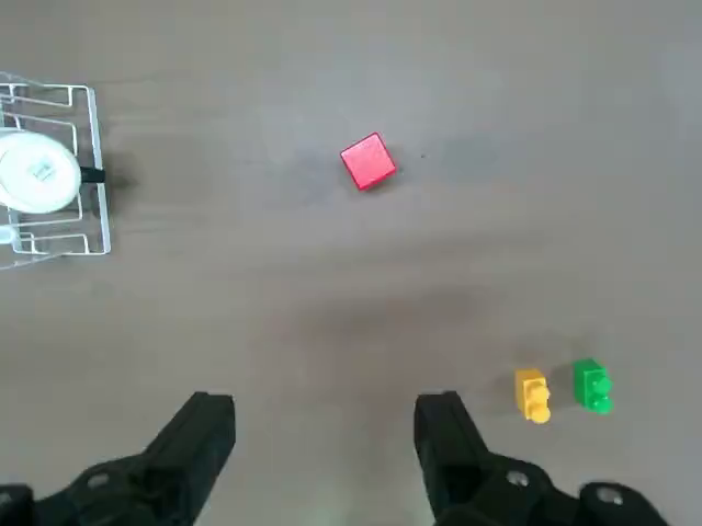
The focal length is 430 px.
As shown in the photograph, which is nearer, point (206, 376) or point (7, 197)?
point (7, 197)

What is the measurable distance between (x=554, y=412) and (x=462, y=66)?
0.527 meters

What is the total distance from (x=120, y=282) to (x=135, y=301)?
1.42 inches

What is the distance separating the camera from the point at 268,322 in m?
0.631

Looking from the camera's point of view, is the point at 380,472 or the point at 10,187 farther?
the point at 380,472

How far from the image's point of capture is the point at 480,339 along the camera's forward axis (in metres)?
0.630

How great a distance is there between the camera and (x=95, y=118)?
1.900 feet

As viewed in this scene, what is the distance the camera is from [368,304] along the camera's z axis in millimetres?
623

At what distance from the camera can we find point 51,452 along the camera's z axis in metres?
0.682

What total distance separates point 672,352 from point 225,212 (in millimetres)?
691

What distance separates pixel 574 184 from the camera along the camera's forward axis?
584mm

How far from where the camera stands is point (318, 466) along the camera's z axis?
0.678m

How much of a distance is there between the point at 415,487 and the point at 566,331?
0.344 metres

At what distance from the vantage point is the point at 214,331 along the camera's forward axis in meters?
0.636

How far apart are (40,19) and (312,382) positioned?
0.621 m

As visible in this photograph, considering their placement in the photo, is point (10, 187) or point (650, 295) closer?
point (10, 187)

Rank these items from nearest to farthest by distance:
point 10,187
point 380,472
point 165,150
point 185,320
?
point 10,187 → point 165,150 → point 185,320 → point 380,472

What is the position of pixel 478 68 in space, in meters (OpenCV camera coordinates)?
(0.164, -0.263, 0.556)

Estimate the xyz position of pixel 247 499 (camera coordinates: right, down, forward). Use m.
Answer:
(-0.176, 0.382, 0.693)

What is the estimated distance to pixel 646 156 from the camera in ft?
1.885

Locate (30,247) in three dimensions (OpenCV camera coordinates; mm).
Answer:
(-472, -30, 612)

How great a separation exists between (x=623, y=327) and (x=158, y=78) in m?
0.748

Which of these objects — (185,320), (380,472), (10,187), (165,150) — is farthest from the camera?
(380,472)
